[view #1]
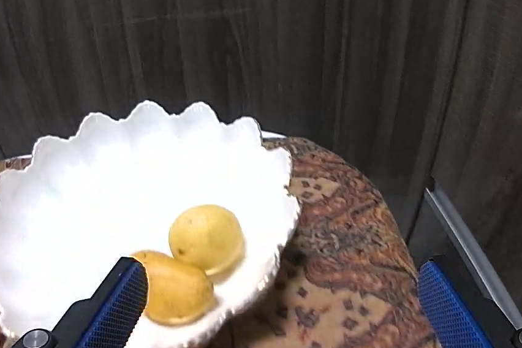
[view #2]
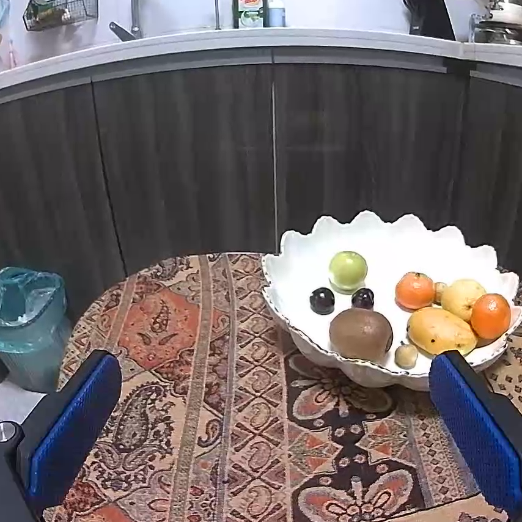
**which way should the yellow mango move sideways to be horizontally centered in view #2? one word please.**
Left.

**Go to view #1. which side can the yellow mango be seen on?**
Left.

